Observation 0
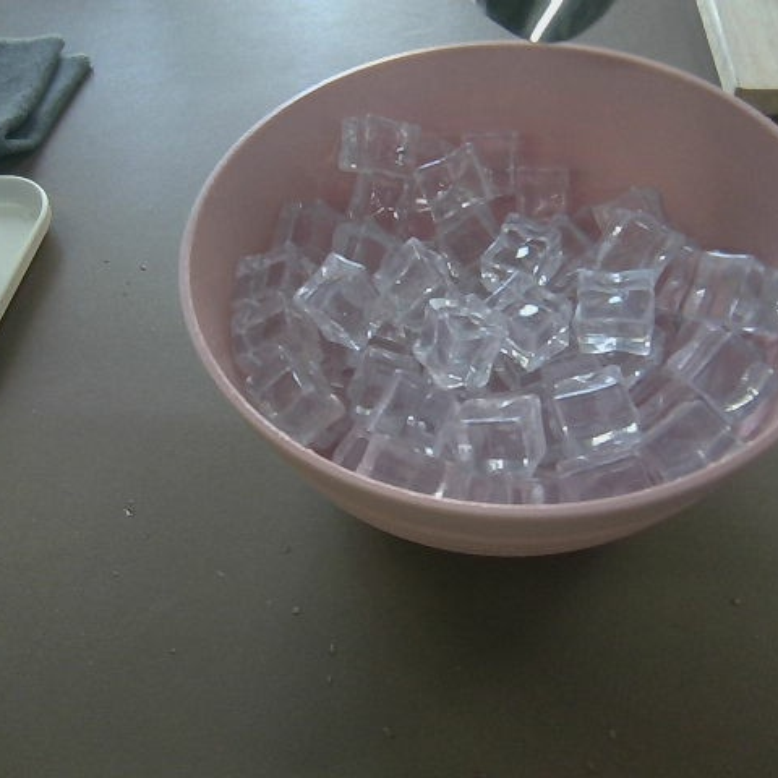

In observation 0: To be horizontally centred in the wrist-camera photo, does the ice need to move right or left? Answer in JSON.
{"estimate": "left"}
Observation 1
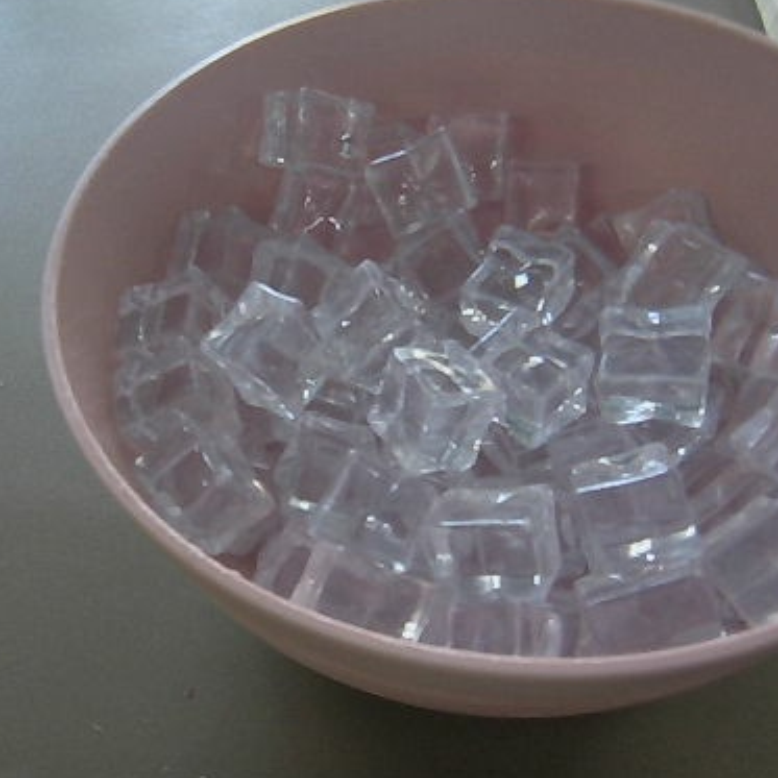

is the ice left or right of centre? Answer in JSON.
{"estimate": "left"}
